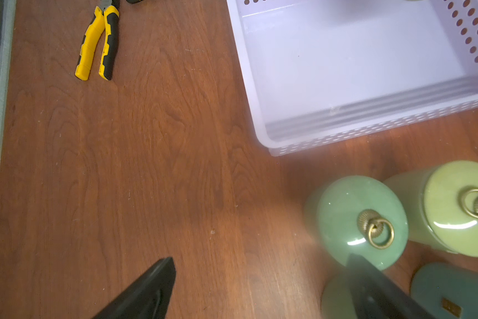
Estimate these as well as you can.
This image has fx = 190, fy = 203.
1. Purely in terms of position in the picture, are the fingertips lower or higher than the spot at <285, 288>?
higher
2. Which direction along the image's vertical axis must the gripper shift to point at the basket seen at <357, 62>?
up
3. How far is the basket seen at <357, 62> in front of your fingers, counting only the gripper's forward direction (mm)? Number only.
258
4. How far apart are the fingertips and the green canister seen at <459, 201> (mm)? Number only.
181
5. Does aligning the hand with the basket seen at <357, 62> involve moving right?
yes
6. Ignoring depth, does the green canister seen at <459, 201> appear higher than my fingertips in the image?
yes
